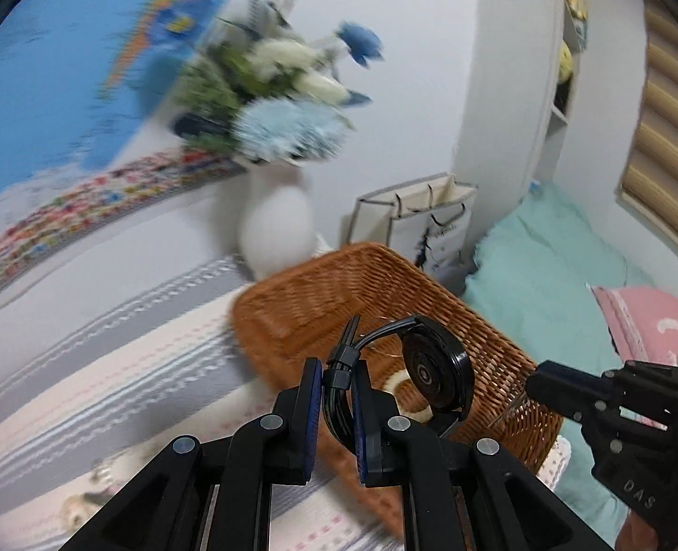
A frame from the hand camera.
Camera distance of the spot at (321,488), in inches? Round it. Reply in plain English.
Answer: The spot at (321,488) lies at roughly 7 in from the camera.
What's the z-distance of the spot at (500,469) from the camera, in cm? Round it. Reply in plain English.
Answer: The camera is separated from the spot at (500,469) by 5 cm.
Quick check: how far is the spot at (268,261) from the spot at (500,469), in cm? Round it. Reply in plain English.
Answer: The 3D distance between the spot at (268,261) and the spot at (500,469) comes to 30 cm.
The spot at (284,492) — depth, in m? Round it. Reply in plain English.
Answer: The distance between the lens and the spot at (284,492) is 0.18 m.
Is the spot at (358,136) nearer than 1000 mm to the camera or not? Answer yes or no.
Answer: yes
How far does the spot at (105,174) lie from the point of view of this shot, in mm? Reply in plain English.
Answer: The estimated depth of the spot at (105,174) from the camera is 218 mm.
